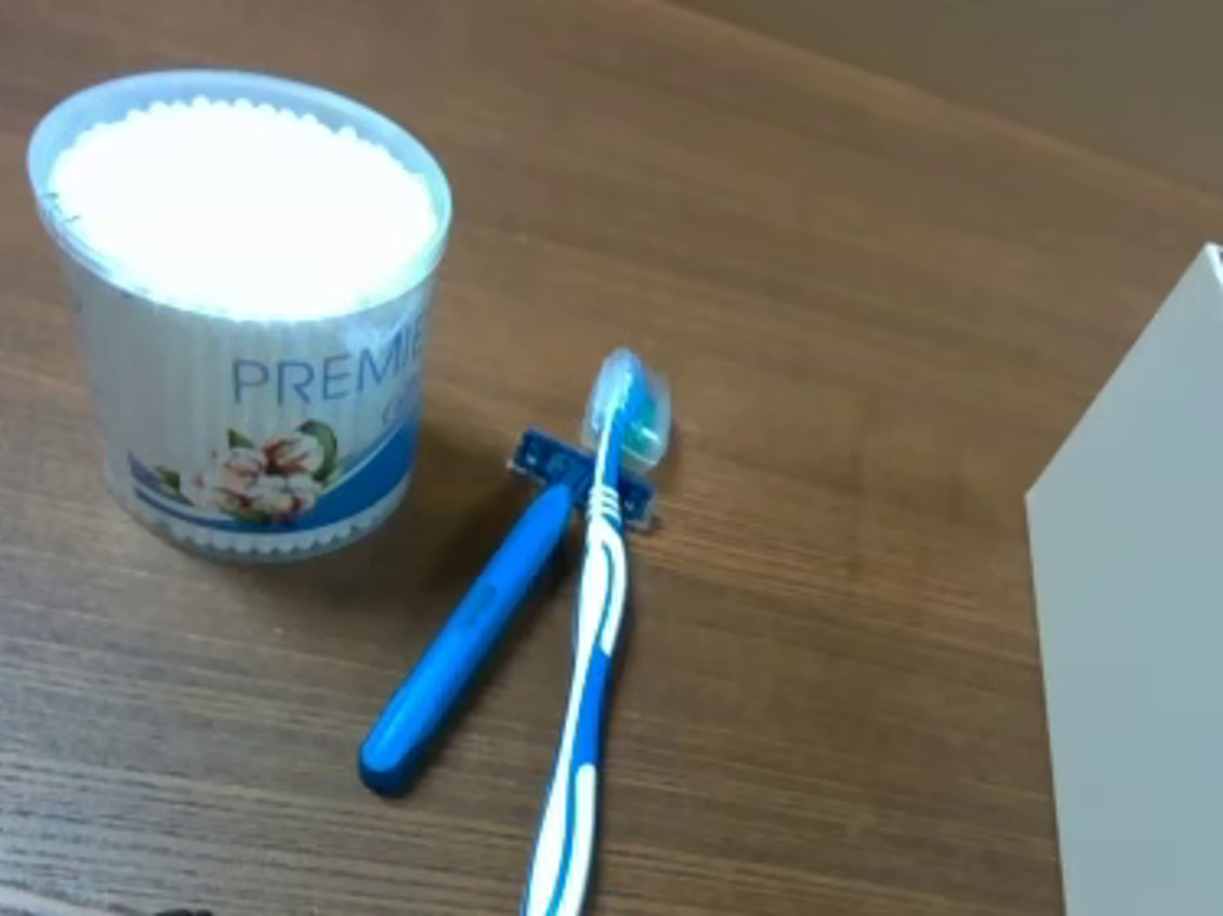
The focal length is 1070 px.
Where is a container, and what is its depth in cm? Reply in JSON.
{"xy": [223, 390], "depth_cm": 21.5}
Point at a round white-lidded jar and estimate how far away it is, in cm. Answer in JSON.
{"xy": [246, 207], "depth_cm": 22.0}
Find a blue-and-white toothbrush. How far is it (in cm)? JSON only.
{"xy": [629, 404], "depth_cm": 30.6}
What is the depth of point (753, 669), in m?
0.28
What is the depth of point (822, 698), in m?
0.28
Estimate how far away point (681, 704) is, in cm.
26.9
